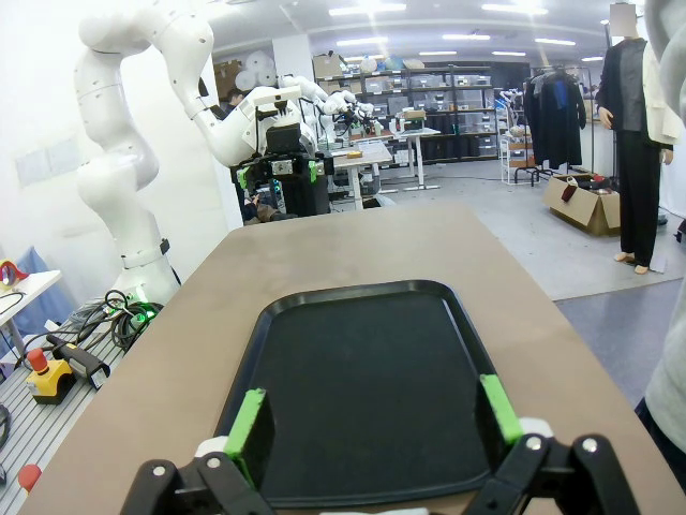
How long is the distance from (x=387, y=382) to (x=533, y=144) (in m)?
4.523

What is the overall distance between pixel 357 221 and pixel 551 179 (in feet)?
10.414

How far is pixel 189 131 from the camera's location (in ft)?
5.649

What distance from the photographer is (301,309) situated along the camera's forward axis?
0.523m

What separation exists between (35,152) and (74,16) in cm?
86.3

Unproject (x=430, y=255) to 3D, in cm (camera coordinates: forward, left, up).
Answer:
(62.4, -15.4, 2.3)

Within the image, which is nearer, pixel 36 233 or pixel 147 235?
pixel 147 235

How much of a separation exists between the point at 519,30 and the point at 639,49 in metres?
4.371

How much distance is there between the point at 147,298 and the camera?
31.98 inches

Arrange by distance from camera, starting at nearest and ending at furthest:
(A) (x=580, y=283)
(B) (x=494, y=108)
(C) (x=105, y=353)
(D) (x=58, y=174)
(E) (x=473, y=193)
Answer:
1. (C) (x=105, y=353)
2. (D) (x=58, y=174)
3. (A) (x=580, y=283)
4. (E) (x=473, y=193)
5. (B) (x=494, y=108)

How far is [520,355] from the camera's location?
1.163 feet

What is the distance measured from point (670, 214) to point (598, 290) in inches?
76.38

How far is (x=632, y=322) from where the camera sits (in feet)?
5.430

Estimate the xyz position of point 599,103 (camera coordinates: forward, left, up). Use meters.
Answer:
(1.957, -1.708, 1.075)

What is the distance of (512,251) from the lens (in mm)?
2714

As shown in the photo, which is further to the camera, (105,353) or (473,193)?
(473,193)

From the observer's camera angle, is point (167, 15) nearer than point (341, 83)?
Yes

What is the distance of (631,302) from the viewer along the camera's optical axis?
1.809 m

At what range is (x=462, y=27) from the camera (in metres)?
4.938

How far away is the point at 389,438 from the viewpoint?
0.971 feet

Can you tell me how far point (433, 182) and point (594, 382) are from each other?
16.297 feet

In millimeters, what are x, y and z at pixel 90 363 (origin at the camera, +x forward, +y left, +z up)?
(631, 468, -178)

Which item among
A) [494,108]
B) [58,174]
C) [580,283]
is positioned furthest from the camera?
[494,108]
